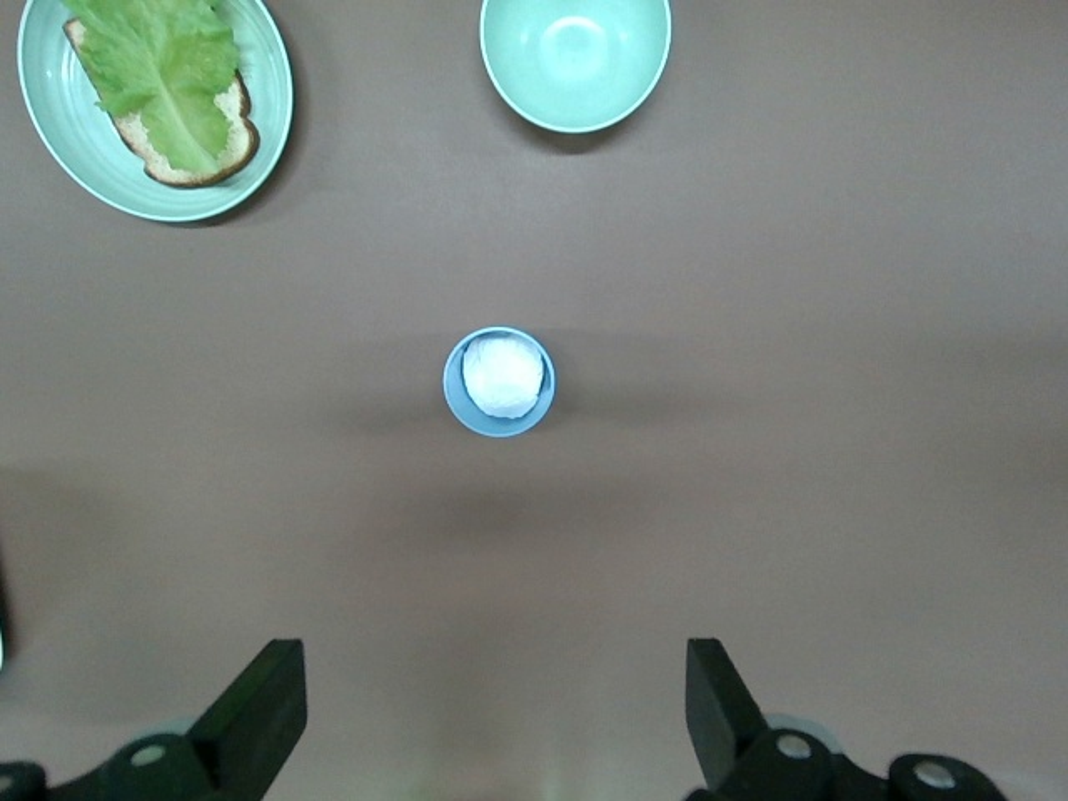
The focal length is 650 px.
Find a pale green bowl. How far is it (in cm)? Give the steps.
Position in the image: (573, 62)
Edge pixels: (486, 66), (663, 66)
Span in the image = 663 - 486 = 177 px
Physical span ≈ 12.8 cm
Distance = focal length * physical span / span in the image = 650 * 12.8 / 177 = 47.0 cm
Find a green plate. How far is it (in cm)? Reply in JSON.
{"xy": [79, 134], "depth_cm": 49.6}
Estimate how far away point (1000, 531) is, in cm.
59.7
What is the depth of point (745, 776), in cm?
9.7
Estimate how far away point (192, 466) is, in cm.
56.8
